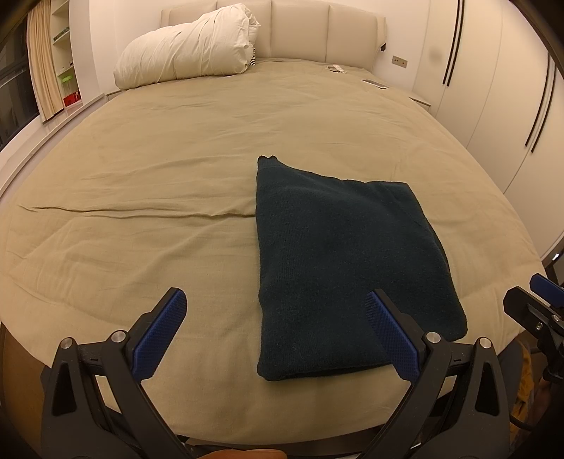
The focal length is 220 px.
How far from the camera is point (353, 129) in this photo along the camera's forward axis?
52.9 centimetres

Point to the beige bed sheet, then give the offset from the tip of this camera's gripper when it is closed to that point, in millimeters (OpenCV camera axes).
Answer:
[148,197], offset (-217, -93, 193)

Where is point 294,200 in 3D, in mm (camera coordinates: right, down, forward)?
(24, -42, 293)

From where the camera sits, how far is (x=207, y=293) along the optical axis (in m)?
0.229

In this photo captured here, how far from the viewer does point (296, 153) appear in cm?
42.5

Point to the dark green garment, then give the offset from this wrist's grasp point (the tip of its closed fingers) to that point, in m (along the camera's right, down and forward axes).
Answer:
(348, 268), offset (0.082, 0.006, 0.105)

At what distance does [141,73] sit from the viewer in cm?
77.5

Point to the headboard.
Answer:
(300, 28)

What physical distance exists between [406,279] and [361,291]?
6.7 cm

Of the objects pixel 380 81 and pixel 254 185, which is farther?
pixel 380 81

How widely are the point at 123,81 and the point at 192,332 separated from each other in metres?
1.366

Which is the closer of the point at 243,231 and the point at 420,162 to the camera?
the point at 243,231

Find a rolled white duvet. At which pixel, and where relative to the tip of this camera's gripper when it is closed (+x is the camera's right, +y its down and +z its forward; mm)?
[186,57], offset (-440, -892, 620)

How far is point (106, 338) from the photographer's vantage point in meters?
0.176

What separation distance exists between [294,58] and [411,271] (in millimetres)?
1758

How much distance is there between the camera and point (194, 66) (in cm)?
80.4

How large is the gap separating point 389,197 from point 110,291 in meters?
0.426

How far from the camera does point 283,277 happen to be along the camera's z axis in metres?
0.228

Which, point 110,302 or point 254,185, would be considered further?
point 254,185

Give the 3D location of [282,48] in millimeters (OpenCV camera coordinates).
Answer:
(44, -1396, 1242)

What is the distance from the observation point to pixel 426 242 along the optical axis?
26.0 centimetres
